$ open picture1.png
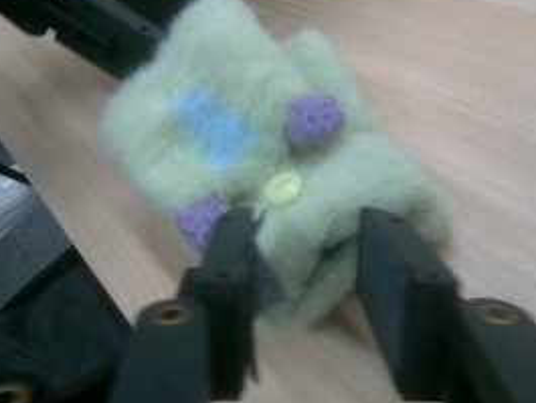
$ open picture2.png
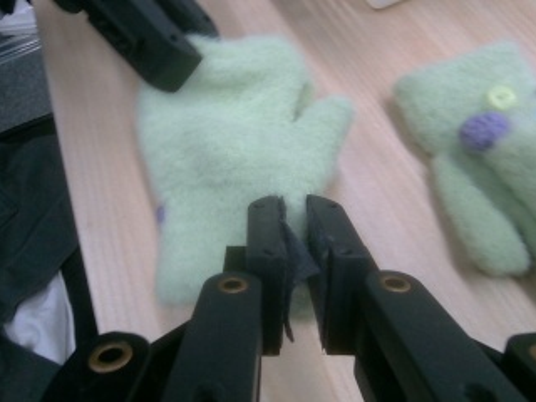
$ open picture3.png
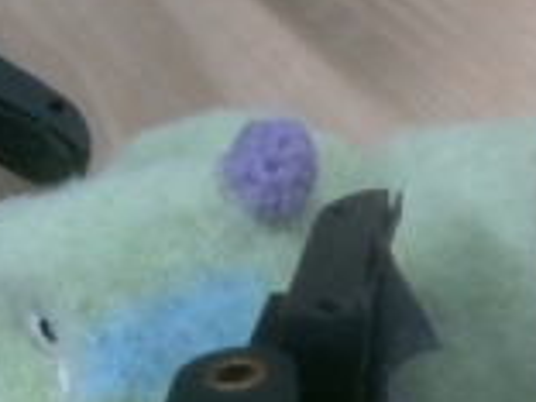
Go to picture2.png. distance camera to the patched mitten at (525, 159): 12.3 cm
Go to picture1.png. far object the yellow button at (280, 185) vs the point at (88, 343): the point at (88, 343)
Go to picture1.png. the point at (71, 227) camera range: 19.6 cm
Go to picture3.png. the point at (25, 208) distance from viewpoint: 11.1 cm
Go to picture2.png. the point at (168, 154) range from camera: 11.8 cm
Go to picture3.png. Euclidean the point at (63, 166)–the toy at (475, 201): 10.0 cm
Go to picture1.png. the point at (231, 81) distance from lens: 12.3 cm
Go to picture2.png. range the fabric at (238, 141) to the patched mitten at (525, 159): 9.5 cm
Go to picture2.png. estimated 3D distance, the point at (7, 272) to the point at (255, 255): 24.8 cm
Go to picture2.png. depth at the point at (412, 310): 6.1 cm
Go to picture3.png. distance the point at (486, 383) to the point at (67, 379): 5.2 cm
